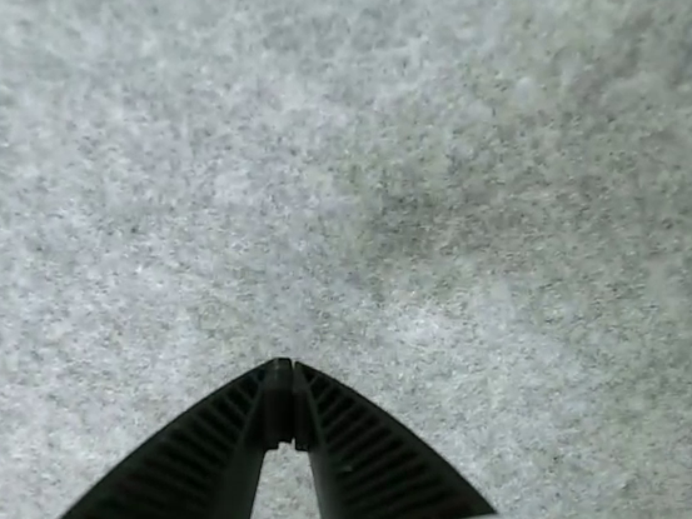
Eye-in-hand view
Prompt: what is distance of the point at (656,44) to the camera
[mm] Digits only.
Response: 132

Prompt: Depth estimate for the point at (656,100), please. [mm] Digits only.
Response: 139

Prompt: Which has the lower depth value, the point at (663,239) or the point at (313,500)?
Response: point at (663,239)

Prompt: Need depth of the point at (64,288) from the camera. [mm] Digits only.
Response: 154

